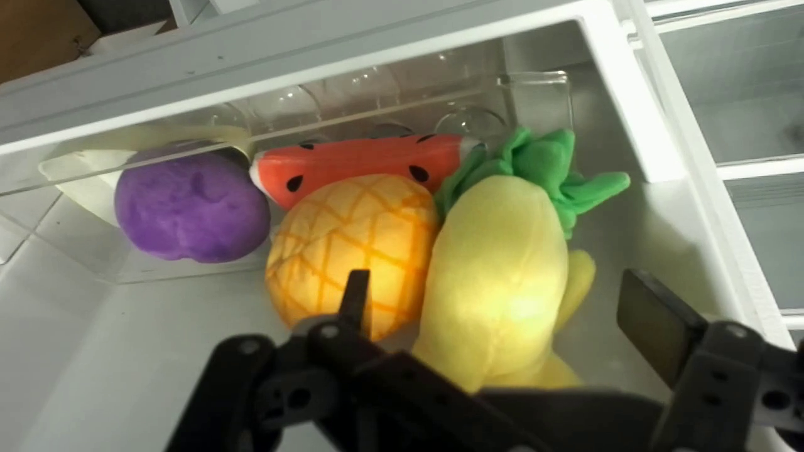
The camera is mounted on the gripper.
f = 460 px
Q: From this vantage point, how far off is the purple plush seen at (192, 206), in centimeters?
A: 25.4 centimeters
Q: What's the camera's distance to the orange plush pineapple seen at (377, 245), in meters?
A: 0.192 meters
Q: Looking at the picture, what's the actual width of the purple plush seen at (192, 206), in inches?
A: 3.2 inches
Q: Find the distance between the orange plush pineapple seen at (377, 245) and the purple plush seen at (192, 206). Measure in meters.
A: 0.124 meters
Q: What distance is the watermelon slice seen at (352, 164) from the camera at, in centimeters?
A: 25.4 centimeters
